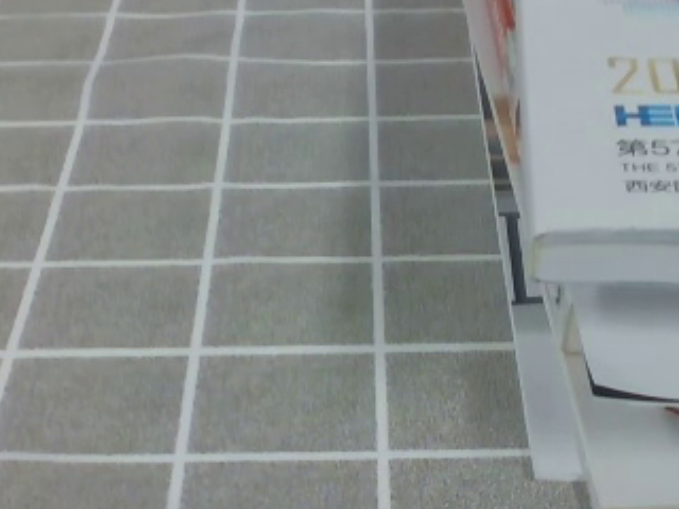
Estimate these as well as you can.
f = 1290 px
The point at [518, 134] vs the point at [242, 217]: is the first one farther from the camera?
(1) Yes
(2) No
2
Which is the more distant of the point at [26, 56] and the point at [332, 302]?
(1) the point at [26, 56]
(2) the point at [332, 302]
1
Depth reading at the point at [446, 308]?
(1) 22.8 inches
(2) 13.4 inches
2
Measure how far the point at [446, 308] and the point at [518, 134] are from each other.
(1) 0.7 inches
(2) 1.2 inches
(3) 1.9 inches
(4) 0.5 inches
3
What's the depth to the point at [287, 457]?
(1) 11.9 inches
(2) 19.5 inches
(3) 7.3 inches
1
